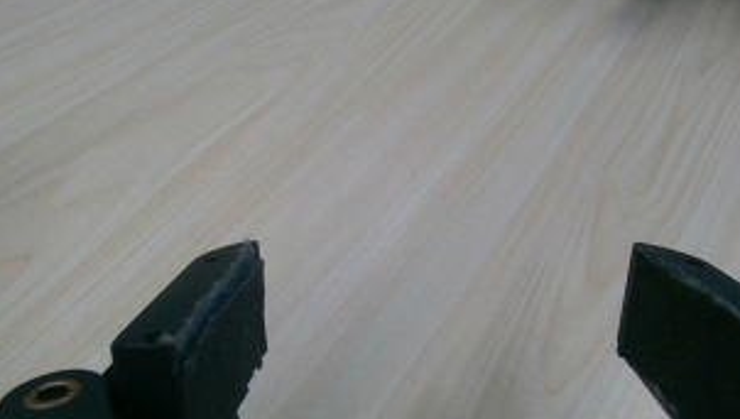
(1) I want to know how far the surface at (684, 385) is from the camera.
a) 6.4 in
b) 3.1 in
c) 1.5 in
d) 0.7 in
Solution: b)
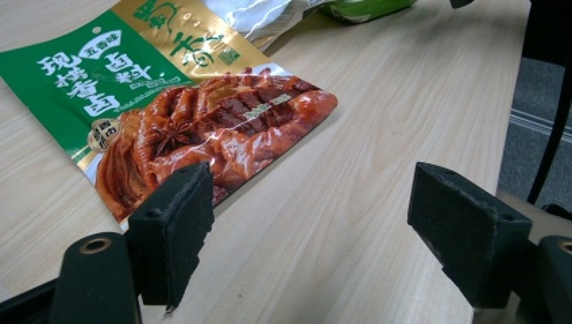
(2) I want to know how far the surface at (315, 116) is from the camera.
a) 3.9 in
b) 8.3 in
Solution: b)
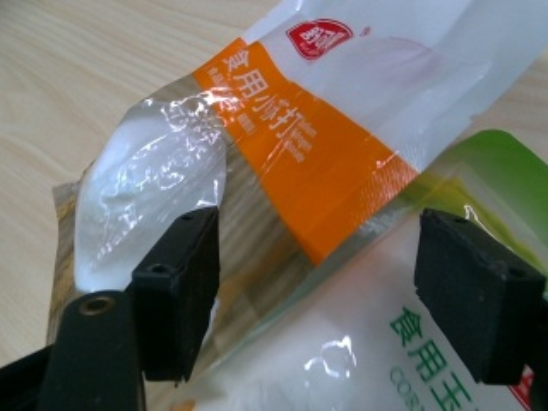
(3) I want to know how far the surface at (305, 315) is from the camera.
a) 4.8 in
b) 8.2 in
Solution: a)
